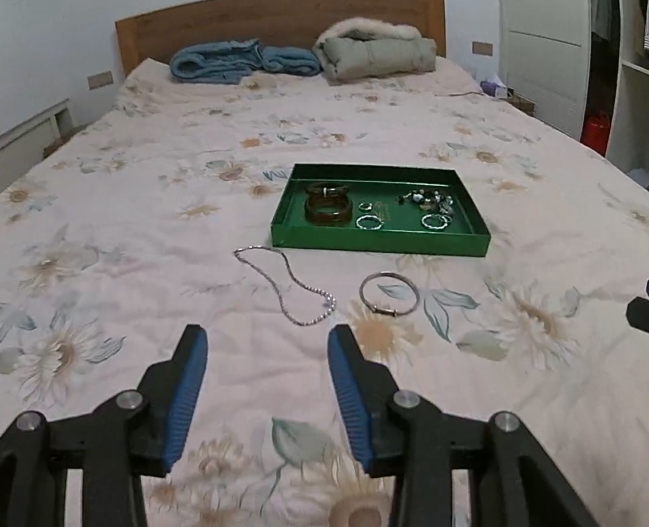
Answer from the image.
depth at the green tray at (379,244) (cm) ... 45.5
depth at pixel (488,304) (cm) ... 38.1
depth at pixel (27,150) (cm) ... 124.3
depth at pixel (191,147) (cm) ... 82.6
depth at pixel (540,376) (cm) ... 29.9
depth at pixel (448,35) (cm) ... 171.0
